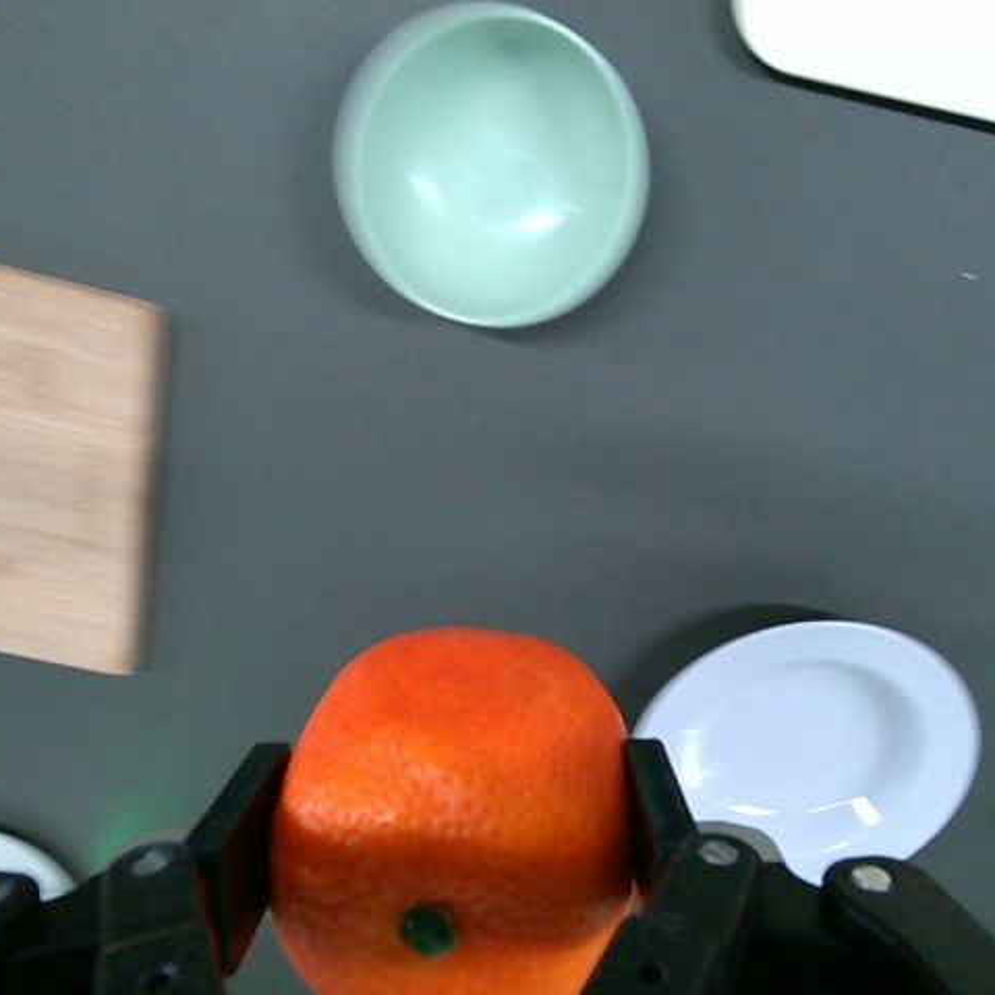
<question>In the photo, does the orange near [450, 855] lie right or left of the plate near [823, 736]?</question>
<answer>left</answer>
<question>camera-relative depth of the orange near [450, 855] versus the plate near [823, 736]: closer or farther?</question>
<answer>closer</answer>
<question>At a 9cm opening, is the plate near [823, 736] too wide for the gripper fingers? Return a boolean.</question>
<answer>True</answer>
